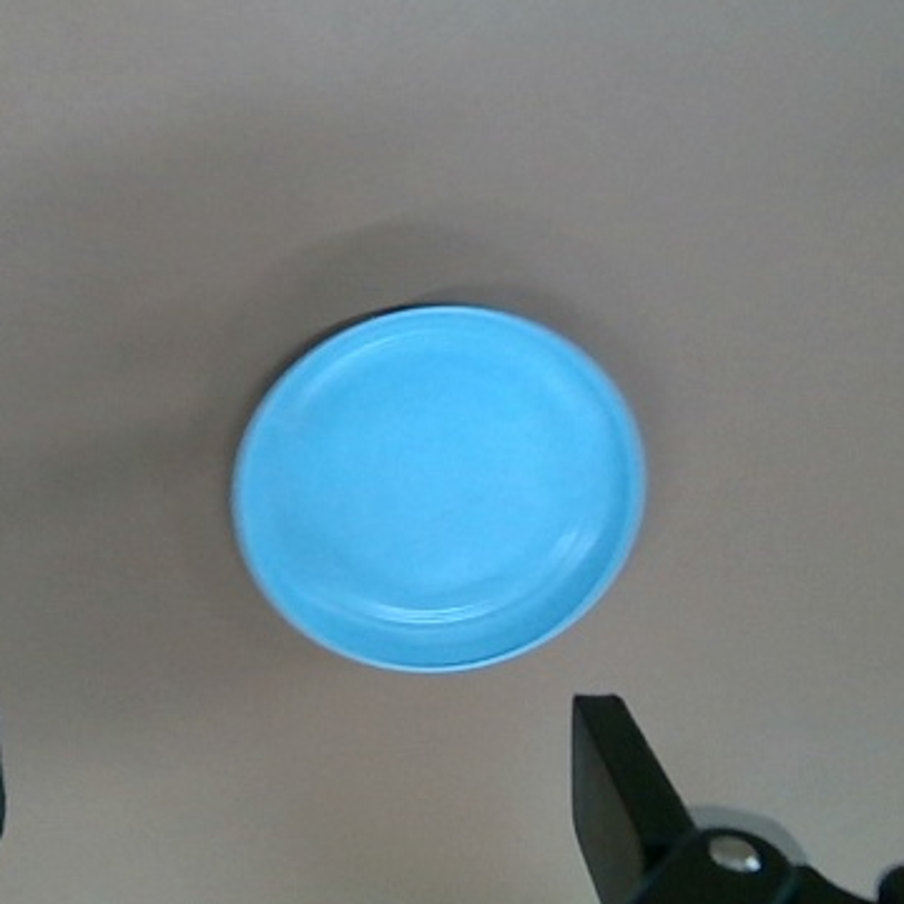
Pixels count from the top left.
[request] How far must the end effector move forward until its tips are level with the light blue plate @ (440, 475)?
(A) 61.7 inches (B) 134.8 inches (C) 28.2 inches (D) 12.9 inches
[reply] D
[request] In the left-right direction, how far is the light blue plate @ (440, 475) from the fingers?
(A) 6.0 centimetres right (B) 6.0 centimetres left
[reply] A
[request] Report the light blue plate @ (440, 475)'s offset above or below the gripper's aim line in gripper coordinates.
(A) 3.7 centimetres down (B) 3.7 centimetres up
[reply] A
